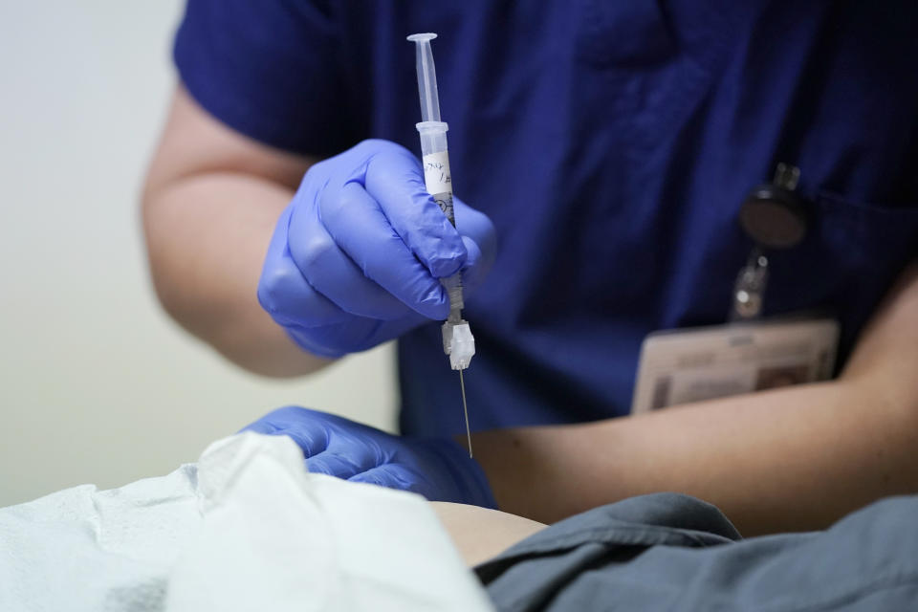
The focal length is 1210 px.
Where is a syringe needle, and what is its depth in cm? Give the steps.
Pixel: (465, 410)
Opposite edges: (460, 369), (470, 458)
Size in pixels = sqrt((470 - 460)^2 + (458 - 369)^2) = 90 px
Actual size: about 3.9 cm
Depth = focal length * actual size / size in pixels = 1210 * 3.9 / 90 = 52.4 cm
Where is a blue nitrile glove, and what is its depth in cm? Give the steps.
Pixel: (381, 456)
Opposite edges: (254, 422), (490, 489)
Size in pixels = sqrt((490 - 254)^2 + (489 - 422)^2) = 245 px
Actual size: about 8.9 cm
Depth = focal length * actual size / size in pixels = 1210 * 8.9 / 245 = 44.0 cm
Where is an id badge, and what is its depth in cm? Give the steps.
Pixel: (732, 360)
Opposite edges: (637, 378), (838, 339)
Size in pixels = sqrt((838 - 637)^2 + (378 - 339)^2) = 205 px
Actual size: about 9.4 cm
Depth = focal length * actual size / size in pixels = 1210 * 9.4 / 205 = 55.5 cm
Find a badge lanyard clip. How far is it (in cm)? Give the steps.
Pixel: (768, 232)
Opposite edges: (741, 318), (789, 165)
Size in pixels = sqrt((789 - 741)^2 + (318 - 165)^2) = 160 px
Actual size: about 6.9 cm
Depth = focal length * actual size / size in pixels = 1210 * 6.9 / 160 = 52.2 cm
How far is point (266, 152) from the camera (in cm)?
56.6
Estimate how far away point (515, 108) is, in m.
0.540
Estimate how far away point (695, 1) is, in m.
0.517
